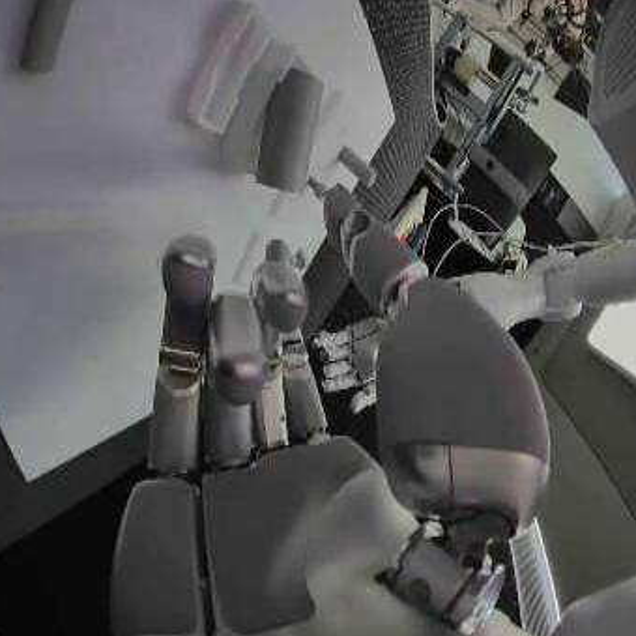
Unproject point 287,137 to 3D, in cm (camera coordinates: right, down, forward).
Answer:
(-1.8, -8.1, 12.7)

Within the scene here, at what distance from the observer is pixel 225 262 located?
0.22m

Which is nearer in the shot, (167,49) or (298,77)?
(167,49)

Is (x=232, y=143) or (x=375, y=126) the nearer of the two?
(x=232, y=143)

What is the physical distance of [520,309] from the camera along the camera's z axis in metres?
0.37

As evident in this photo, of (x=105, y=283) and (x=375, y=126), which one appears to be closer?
(x=105, y=283)

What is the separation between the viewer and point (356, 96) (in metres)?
0.20

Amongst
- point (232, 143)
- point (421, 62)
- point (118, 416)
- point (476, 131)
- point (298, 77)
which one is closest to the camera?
point (298, 77)

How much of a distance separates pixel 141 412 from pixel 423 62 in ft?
1.65

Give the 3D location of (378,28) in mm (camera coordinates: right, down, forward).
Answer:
(53, -208, 162)

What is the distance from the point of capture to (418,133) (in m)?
0.40

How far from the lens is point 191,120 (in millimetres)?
112

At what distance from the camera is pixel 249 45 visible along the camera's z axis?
97 mm

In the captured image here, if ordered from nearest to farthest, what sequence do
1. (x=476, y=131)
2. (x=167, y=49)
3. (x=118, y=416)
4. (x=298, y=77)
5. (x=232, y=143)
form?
(x=167, y=49) < (x=298, y=77) < (x=232, y=143) < (x=118, y=416) < (x=476, y=131)

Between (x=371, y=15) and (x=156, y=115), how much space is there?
0.18 m

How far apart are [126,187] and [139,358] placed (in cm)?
13.5

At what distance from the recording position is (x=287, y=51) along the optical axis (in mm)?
110

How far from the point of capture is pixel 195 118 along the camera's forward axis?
0.353ft

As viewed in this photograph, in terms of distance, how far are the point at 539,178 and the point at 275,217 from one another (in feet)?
4.02

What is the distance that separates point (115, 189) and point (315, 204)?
0.693 feet

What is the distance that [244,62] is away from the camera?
102 millimetres

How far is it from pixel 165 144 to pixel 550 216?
3240 millimetres

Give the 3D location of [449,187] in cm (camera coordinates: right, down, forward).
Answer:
(59.0, -46.2, 96.6)
